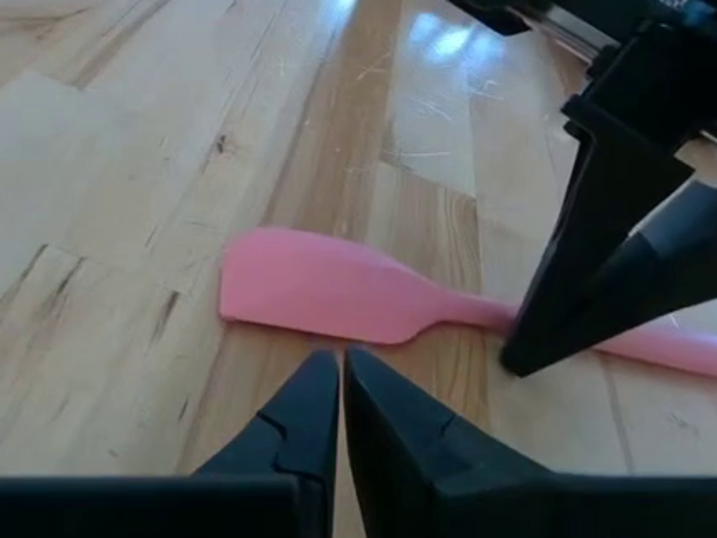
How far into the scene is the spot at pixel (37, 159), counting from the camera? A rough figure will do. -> Somewhere near 15cm.
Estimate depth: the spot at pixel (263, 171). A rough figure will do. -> That's 19cm.
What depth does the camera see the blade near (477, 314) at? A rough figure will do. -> 18cm.
